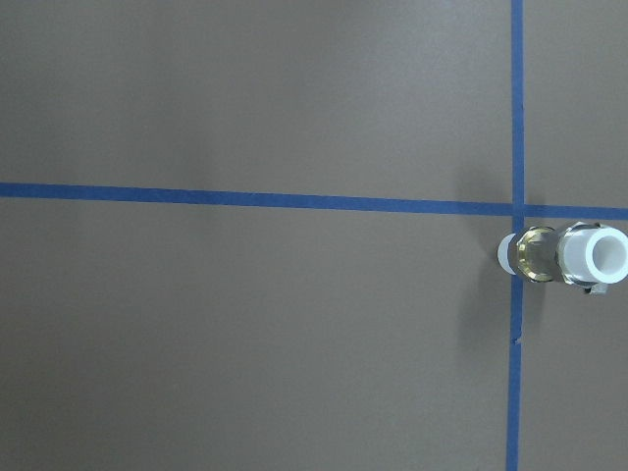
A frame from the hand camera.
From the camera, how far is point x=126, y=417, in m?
Roughly 0.326 meters.

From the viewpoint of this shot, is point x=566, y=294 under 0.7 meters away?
Yes.

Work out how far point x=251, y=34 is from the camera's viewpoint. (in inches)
That's 13.4 inches.

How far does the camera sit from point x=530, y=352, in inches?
Looks like 14.2 inches.

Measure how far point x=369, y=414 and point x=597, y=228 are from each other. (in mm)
Around 204 millimeters, point to point.

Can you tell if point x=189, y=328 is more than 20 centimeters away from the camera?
Yes.

